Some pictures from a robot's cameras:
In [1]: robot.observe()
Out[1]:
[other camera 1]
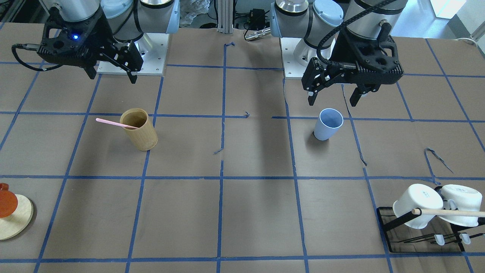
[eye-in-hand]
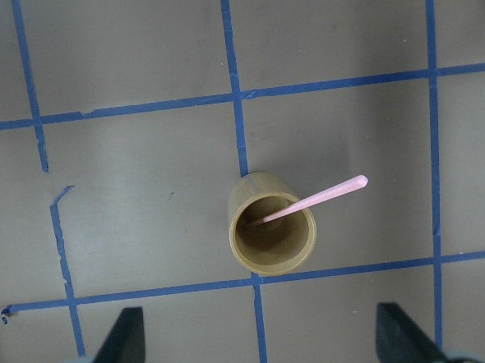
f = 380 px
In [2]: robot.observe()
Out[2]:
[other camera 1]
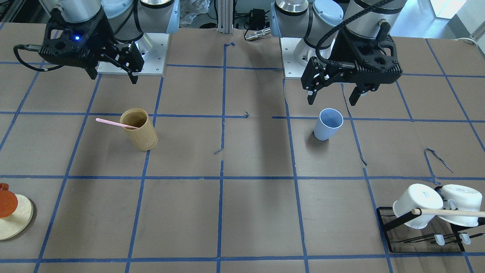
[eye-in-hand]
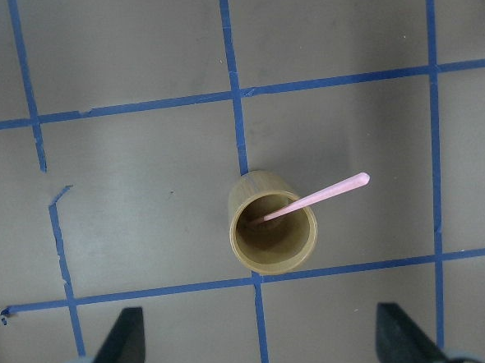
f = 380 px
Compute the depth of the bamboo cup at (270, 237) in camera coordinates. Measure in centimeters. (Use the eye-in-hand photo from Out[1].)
44.8 cm
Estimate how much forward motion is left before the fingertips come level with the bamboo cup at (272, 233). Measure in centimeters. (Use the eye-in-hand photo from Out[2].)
29.0 cm
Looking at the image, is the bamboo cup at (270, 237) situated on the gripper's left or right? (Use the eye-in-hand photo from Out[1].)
right
